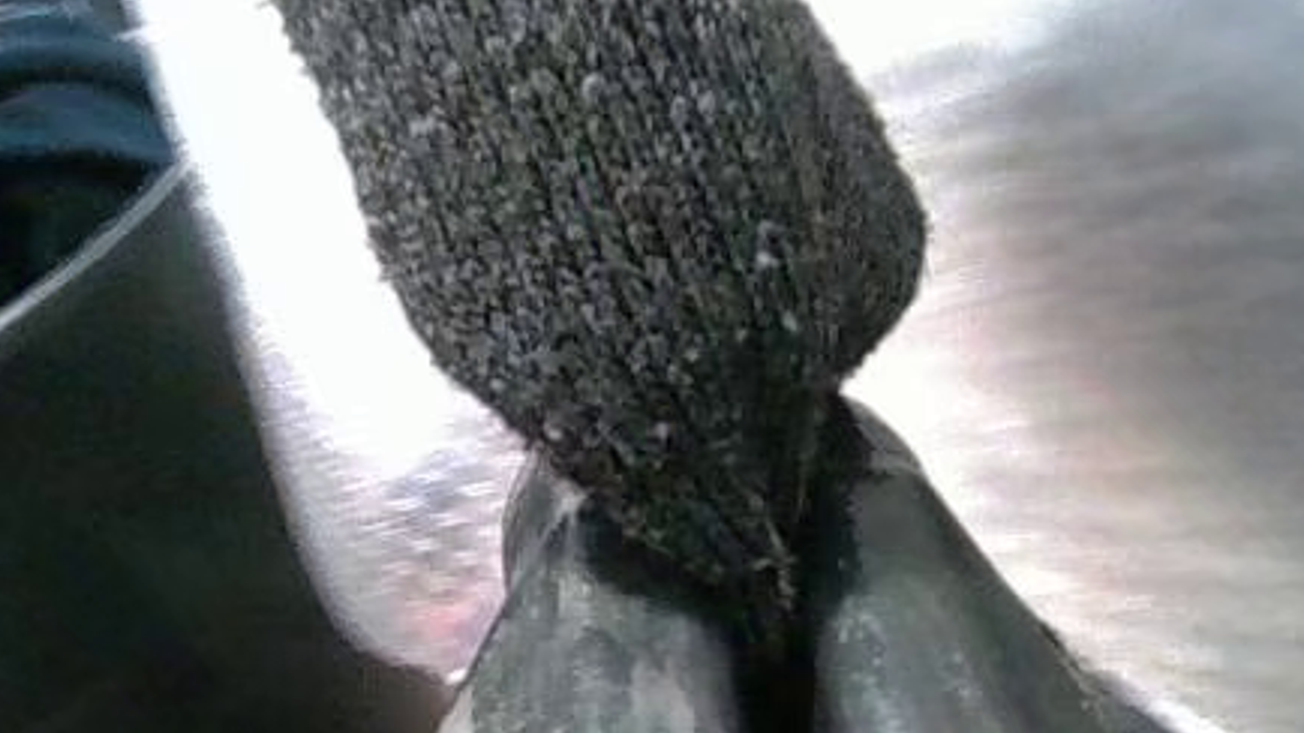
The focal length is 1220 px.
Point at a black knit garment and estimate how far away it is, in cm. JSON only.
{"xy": [638, 199], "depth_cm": 6.0}
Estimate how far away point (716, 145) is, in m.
0.061
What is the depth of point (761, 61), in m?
0.063
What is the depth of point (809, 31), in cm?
6.6
